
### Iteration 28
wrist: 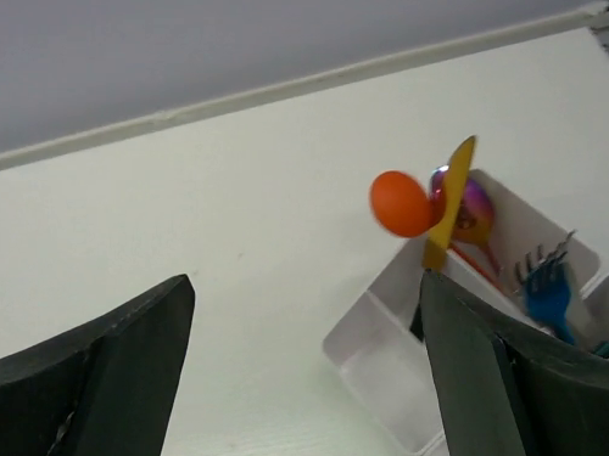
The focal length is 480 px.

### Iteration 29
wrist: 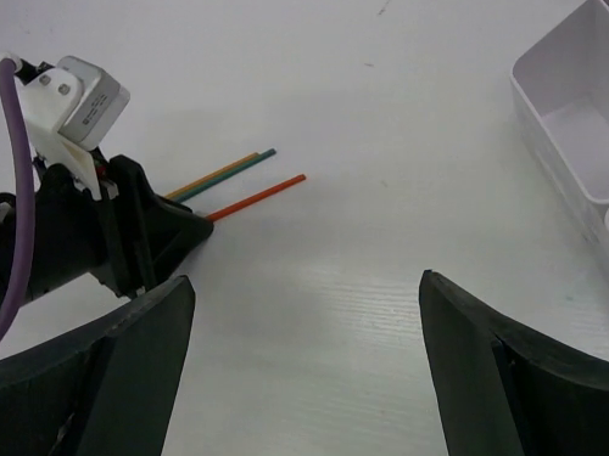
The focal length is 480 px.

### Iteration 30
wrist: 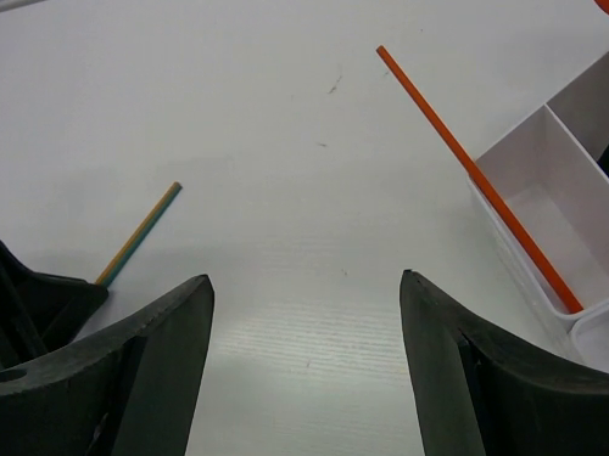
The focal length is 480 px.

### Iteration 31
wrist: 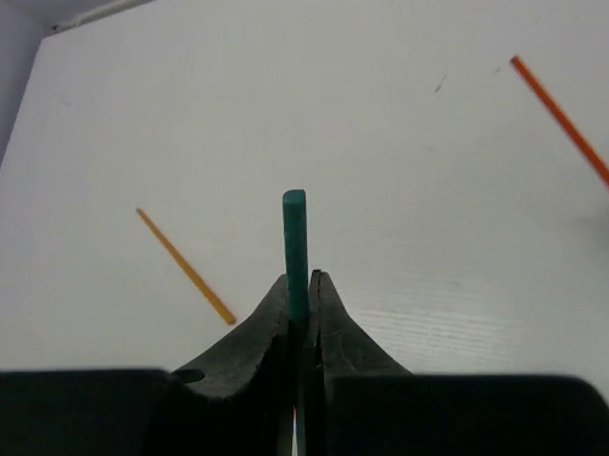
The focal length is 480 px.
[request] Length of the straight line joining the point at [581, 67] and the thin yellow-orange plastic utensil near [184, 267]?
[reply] Roughly 14.2 inches.
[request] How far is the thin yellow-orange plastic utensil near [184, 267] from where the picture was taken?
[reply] 17.8 inches, roughly.
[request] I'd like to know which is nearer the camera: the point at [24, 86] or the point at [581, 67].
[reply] Looks like the point at [581, 67].
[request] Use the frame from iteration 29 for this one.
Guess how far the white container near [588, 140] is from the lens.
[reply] Estimated at 11.3 inches.
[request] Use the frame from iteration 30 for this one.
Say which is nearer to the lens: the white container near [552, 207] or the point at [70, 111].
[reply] That's the white container near [552, 207].
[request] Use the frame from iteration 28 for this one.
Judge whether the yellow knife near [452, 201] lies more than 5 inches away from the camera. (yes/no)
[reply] Yes
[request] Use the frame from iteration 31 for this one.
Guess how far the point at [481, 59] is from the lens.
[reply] About 14.0 inches from the camera.
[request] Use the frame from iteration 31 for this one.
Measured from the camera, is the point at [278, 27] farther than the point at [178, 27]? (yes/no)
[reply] No
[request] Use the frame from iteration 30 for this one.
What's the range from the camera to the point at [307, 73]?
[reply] Roughly 16.0 inches from the viewpoint.
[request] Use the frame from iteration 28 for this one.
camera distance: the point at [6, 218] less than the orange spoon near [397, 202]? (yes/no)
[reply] No
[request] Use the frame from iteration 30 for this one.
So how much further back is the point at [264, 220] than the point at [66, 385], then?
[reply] Around 12.1 inches deeper.
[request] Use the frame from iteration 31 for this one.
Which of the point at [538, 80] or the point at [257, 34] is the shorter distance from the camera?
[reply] That would be the point at [538, 80].
